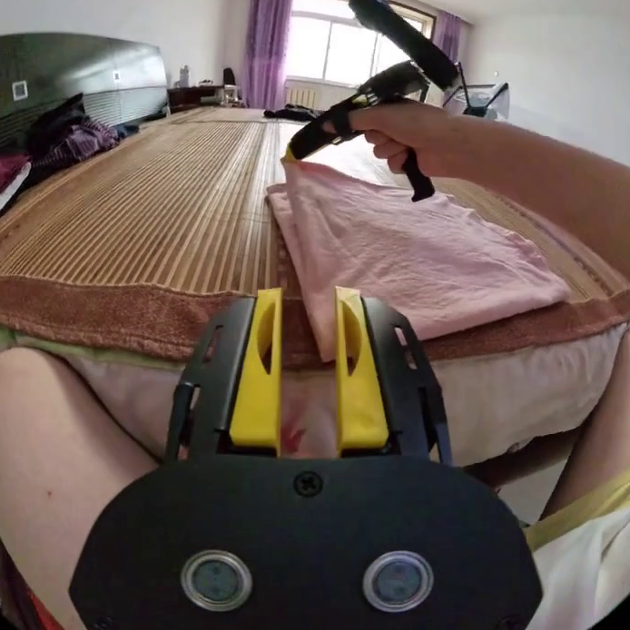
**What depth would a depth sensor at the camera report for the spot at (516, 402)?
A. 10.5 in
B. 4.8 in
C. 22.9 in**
A.

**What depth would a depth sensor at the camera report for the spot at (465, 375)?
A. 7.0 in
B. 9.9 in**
B.

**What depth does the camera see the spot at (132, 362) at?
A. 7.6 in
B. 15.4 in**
A.

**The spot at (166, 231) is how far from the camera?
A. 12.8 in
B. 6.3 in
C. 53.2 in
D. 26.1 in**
A.

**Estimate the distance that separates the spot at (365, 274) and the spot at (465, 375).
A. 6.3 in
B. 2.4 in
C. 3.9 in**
A.

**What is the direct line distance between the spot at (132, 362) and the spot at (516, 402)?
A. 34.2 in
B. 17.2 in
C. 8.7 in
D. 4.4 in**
B.

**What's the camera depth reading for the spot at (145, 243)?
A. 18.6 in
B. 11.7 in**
B.

